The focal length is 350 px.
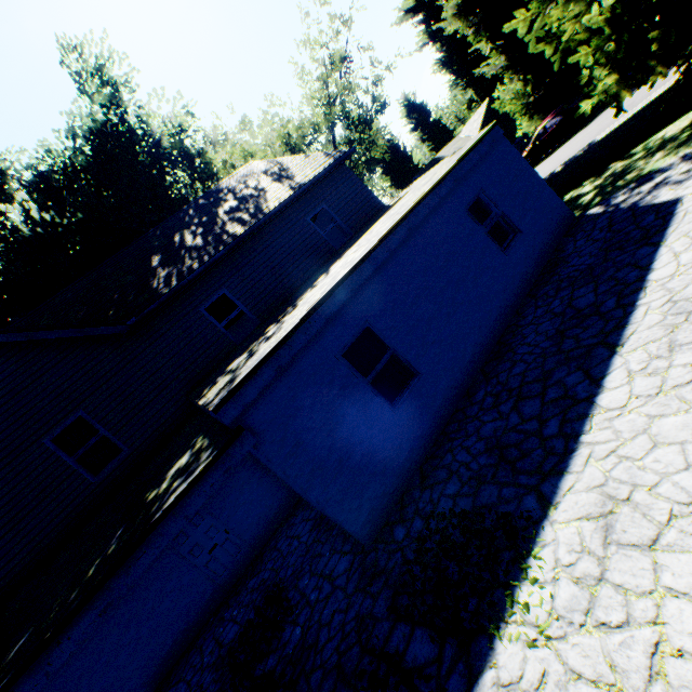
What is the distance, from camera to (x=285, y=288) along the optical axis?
11.6 metres

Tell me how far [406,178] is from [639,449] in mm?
53202

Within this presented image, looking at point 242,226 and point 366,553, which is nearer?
point 366,553

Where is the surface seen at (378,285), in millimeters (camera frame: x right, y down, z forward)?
(668, -1215, 7008)

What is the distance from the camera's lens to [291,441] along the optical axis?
226 inches

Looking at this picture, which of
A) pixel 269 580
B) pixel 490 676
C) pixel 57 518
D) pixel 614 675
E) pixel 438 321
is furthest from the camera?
pixel 57 518

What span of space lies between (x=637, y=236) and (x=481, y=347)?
3429 millimetres

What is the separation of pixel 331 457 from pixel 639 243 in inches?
264

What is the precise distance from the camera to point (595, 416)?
4.20 meters

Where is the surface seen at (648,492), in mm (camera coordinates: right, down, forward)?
(2736, 1327, 3133)

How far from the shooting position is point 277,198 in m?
12.4

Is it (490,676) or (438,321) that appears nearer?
(490,676)

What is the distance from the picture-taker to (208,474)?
5.16 metres

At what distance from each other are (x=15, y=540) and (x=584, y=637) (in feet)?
36.3

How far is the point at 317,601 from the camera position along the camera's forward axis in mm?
5809

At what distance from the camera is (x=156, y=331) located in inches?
392

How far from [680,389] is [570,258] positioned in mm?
5322

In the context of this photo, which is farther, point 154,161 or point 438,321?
point 154,161

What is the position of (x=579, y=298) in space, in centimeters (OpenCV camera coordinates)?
(434, -88, 645)

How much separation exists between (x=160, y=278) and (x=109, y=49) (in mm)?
21558

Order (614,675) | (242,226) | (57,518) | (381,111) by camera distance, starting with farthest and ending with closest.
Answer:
(381,111) → (242,226) → (57,518) → (614,675)

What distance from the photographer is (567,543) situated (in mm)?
3355

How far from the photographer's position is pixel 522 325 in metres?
7.39
